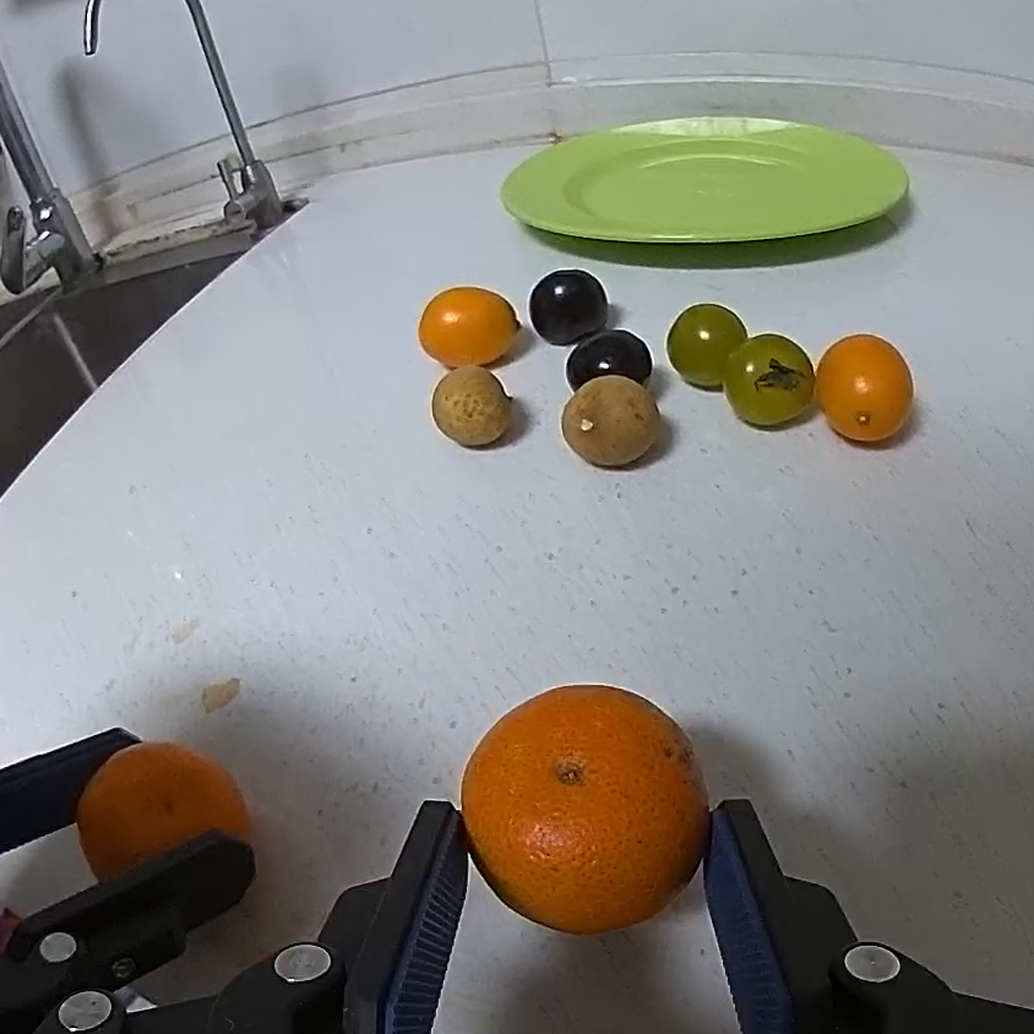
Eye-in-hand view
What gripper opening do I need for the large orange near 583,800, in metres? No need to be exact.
0.04 m
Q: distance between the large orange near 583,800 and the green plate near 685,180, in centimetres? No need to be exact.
39 cm
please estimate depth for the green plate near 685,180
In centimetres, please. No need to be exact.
37 cm
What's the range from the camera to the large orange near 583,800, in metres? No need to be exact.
0.10 m
